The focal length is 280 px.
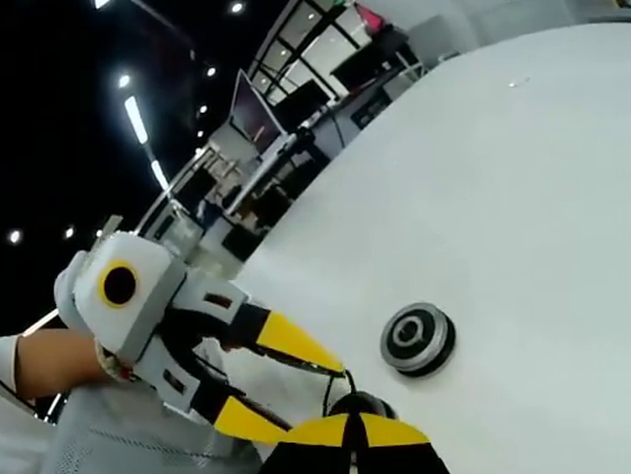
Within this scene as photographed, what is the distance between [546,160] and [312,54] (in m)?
4.312

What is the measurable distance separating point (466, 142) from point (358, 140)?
404 mm

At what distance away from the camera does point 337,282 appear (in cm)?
27.0

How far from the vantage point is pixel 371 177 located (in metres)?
0.410

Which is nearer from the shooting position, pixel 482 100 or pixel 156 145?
pixel 482 100

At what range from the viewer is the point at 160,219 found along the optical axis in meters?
4.985

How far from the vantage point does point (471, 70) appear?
1.714 feet

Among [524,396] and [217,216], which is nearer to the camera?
[524,396]

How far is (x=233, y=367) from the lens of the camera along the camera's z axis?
0.308m

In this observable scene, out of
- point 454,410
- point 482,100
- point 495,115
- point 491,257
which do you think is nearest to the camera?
point 454,410

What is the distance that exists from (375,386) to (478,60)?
83.6 centimetres

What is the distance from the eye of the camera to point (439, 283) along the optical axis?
0.174m

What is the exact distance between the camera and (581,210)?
118mm

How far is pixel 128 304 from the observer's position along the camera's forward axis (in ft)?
0.452

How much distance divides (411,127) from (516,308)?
0.424 metres

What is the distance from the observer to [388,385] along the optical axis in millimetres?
146

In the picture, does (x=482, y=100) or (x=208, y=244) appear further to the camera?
(x=208, y=244)

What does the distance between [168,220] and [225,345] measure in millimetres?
5701

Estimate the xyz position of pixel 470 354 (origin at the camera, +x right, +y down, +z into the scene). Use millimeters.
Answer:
(82, 61, 121)

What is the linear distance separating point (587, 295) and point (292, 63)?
15.626 feet

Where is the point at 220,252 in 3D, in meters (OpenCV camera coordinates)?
(-1.353, 0.182, 3.780)

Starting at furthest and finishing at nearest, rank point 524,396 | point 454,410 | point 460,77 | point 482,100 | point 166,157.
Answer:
point 166,157 > point 460,77 > point 482,100 > point 454,410 > point 524,396

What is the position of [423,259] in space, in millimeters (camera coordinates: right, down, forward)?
(83, 17, 203)
